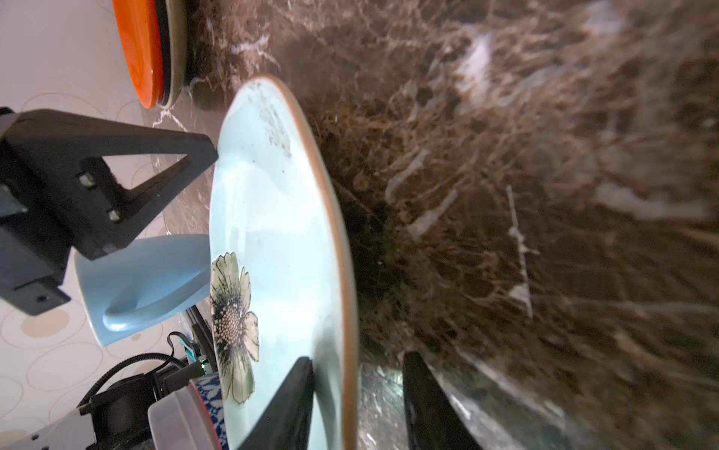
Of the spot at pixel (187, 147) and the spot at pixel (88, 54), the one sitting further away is the spot at pixel (88, 54).
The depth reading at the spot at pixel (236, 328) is 16.7 cm.
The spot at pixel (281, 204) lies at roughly 12.4 cm from the camera.
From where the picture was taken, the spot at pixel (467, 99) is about 7.0 cm away.
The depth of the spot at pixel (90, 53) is 42.8 cm.
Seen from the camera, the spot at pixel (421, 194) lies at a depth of 8.6 cm.
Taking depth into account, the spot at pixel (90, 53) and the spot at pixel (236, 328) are 56.7 cm apart.
